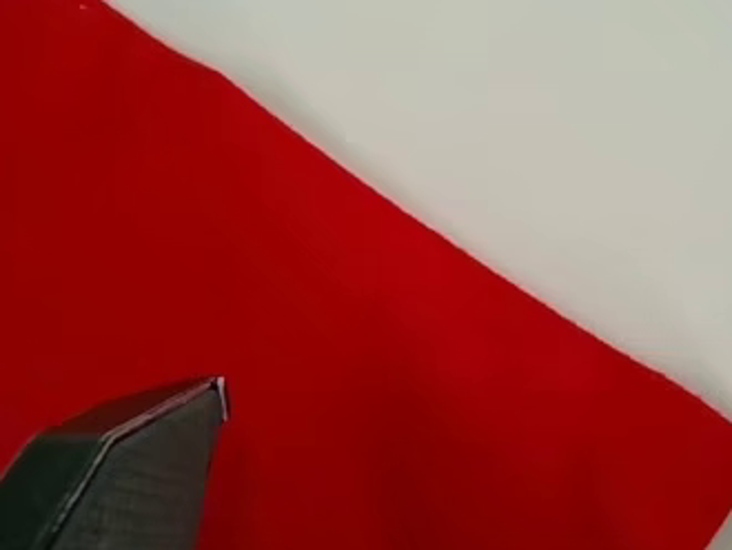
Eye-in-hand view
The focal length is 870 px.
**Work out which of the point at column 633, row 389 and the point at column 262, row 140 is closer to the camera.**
the point at column 633, row 389

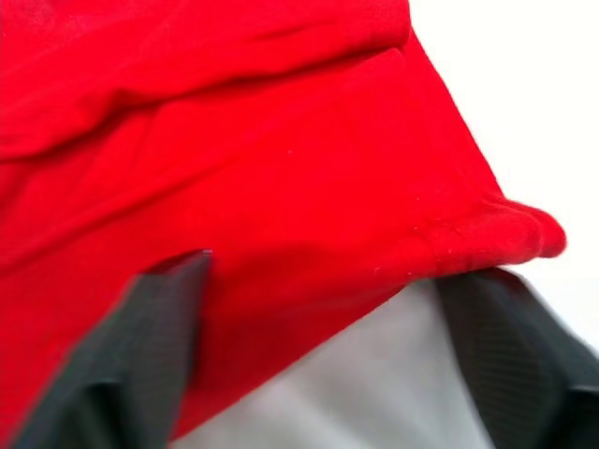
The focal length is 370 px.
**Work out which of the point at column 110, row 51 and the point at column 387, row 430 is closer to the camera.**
the point at column 387, row 430

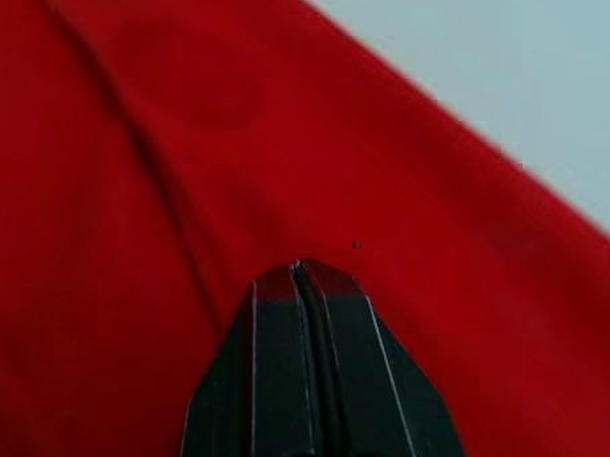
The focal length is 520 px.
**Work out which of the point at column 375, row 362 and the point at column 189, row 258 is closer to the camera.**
the point at column 375, row 362

